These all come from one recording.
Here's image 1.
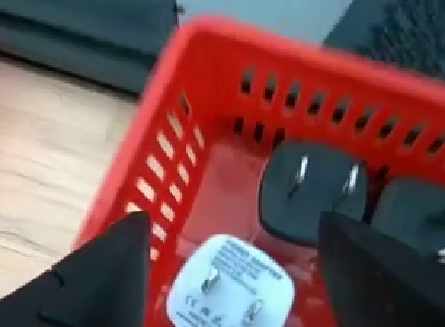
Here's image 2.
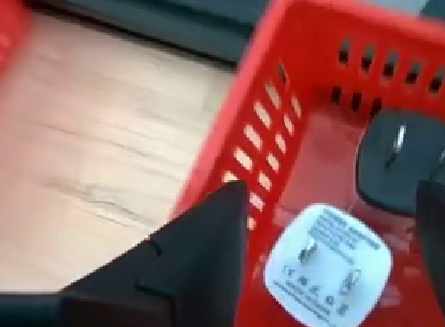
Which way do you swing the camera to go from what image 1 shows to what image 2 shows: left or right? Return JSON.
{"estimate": "left"}
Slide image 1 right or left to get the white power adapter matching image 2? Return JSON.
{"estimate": "right"}
